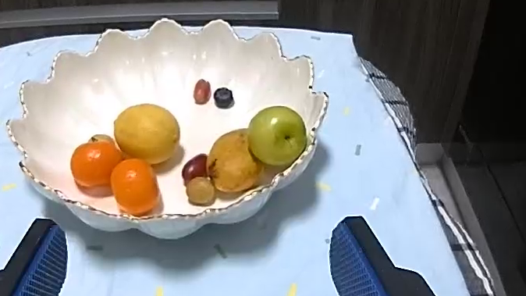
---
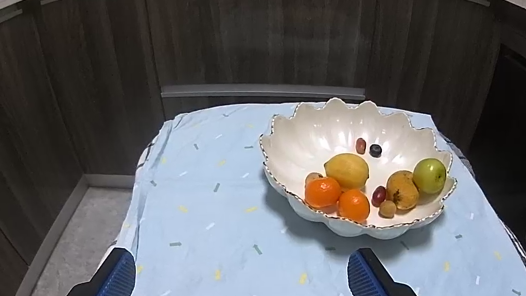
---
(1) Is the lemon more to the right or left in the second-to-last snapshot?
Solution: left
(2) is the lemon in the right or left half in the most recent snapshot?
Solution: right
